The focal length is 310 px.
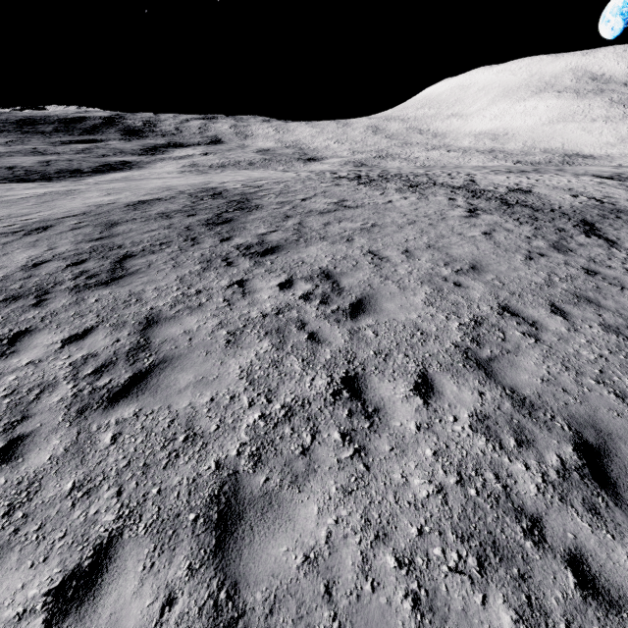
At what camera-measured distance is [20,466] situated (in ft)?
11.1

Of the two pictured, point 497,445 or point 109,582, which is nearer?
point 109,582

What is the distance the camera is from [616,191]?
20.6 m

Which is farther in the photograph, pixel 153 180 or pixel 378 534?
pixel 153 180

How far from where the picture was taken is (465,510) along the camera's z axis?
3025 mm

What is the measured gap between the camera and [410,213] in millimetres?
14250

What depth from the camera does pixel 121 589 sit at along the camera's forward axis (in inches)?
97.7

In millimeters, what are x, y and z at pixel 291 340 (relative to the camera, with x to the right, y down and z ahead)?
(-383, 451, 5449)

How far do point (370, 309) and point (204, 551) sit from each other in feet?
15.6

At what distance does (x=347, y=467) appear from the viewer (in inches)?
134

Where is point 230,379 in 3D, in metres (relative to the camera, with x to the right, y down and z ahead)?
(-1.22, 0.95, 4.58)

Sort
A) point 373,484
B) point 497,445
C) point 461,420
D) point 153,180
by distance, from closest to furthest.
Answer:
point 373,484 < point 497,445 < point 461,420 < point 153,180

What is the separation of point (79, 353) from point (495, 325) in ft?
23.9

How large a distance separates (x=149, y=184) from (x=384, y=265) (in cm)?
2161

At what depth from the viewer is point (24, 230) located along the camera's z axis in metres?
11.1

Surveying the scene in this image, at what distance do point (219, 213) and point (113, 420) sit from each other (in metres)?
11.6

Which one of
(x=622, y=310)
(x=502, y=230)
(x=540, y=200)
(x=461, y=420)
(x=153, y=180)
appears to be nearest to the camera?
(x=461, y=420)

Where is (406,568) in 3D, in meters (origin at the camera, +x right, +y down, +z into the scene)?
(0.77, 2.12, 2.62)

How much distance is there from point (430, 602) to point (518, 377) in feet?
11.1

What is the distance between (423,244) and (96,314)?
356 inches

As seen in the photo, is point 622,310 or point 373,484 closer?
point 373,484

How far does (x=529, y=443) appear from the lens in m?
3.70

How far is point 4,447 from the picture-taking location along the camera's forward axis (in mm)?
3574
